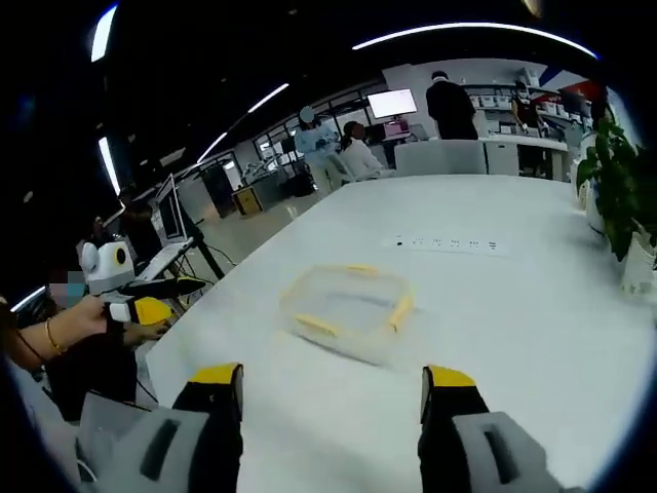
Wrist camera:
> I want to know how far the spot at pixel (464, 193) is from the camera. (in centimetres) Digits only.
59.2
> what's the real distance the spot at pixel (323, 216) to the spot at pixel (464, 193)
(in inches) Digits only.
20.4
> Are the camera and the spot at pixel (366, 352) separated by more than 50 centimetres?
Nope
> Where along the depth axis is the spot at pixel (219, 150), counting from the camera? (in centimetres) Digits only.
486.5
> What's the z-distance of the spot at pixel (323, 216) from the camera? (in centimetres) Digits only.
80.2
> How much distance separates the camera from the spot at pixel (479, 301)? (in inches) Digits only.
10.5
